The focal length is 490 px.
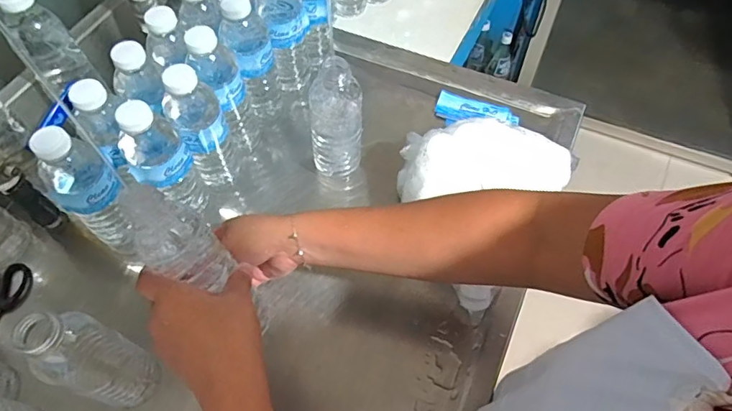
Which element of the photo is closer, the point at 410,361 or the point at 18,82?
the point at 410,361

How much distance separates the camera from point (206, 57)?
518 mm

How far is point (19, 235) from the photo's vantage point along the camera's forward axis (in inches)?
22.65

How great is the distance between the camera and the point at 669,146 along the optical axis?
5.539 feet

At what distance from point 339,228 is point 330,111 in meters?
0.15

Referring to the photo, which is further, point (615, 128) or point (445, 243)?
point (615, 128)

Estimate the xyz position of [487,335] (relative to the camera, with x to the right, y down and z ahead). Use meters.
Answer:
(0.127, 0.135, 0.516)

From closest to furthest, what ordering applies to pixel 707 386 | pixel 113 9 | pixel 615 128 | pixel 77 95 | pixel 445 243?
pixel 707 386, pixel 445 243, pixel 77 95, pixel 113 9, pixel 615 128

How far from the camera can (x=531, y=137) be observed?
0.56 m

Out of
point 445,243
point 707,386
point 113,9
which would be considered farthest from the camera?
point 113,9

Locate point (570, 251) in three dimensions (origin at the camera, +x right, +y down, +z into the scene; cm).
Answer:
(15.6, 3.5, 37.7)

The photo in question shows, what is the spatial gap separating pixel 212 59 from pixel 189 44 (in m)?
0.03

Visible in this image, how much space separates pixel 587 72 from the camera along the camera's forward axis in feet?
6.36

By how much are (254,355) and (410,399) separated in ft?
0.70

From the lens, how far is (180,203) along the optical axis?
0.59 m

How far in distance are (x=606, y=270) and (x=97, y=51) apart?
668 millimetres

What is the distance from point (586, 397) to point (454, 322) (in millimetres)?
261

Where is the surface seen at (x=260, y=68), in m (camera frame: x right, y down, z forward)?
(-0.125, -0.163, 0.589)

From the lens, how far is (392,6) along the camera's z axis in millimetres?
841

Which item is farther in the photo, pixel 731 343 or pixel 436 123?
pixel 436 123

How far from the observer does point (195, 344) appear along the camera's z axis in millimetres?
348

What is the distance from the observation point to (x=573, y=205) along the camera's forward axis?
38.1 centimetres

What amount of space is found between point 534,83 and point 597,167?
430mm
